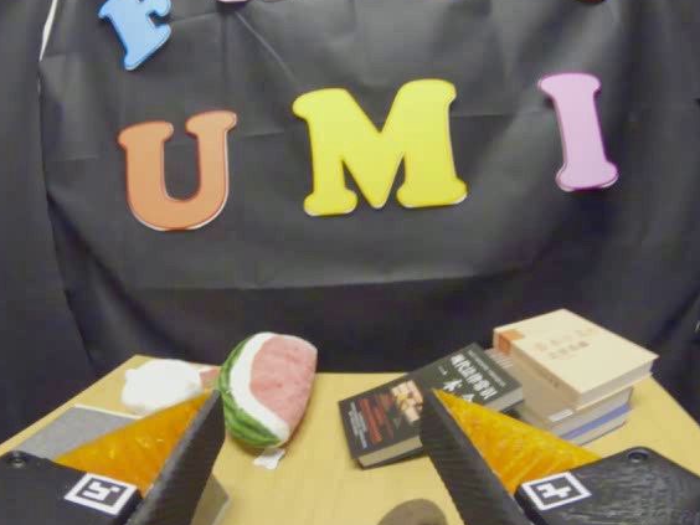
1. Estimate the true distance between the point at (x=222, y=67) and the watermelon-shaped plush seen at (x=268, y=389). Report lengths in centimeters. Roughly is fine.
Approx. 82 centimeters.
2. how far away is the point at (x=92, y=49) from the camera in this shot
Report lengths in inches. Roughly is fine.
Approx. 33 inches.
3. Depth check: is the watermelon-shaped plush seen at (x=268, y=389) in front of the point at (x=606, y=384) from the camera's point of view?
Nope.
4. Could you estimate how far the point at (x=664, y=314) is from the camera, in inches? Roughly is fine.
Approx. 33 inches.
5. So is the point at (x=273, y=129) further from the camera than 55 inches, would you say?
Nope.
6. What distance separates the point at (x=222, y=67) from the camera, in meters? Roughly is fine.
Approx. 0.83 meters.
